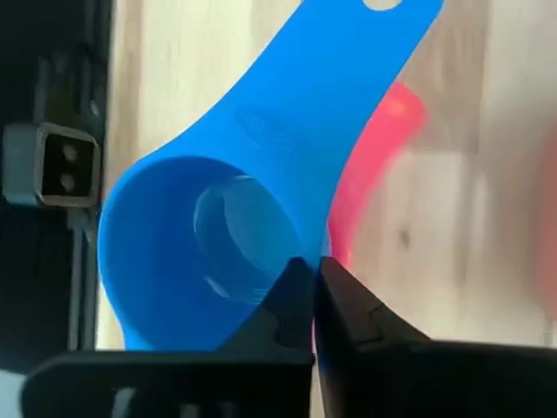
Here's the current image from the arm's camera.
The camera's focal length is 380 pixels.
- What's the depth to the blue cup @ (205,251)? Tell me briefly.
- Somewhere near 14.8 centimeters.
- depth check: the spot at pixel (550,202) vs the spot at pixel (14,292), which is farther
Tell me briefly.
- The spot at pixel (14,292) is further.
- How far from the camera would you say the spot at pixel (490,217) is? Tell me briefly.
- About 19.9 centimeters from the camera.
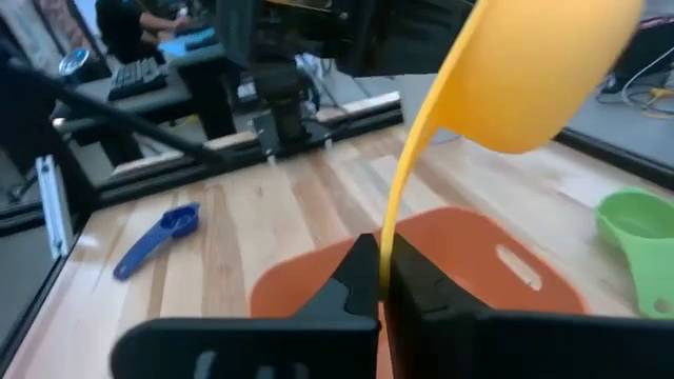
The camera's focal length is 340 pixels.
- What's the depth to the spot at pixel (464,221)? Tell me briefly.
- Somewhere near 29.5 centimeters.
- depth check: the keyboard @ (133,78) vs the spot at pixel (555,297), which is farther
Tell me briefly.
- The keyboard @ (133,78) is further.
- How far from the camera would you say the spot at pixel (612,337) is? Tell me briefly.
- About 3.4 centimeters from the camera.
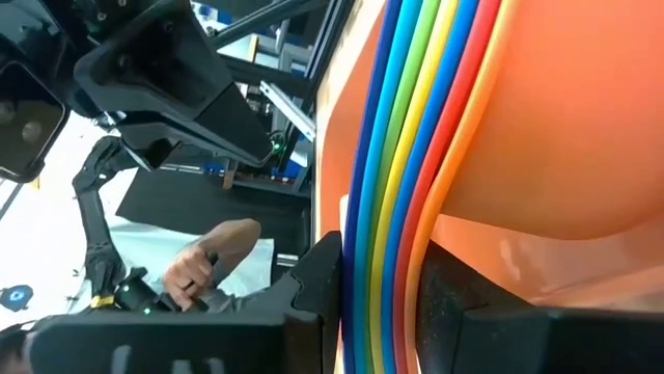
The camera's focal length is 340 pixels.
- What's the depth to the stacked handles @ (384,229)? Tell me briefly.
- Somewhere near 7.8 centimeters.
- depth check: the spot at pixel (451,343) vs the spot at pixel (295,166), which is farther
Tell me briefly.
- The spot at pixel (295,166) is further.
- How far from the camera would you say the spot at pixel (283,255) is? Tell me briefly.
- About 272.2 centimeters from the camera.
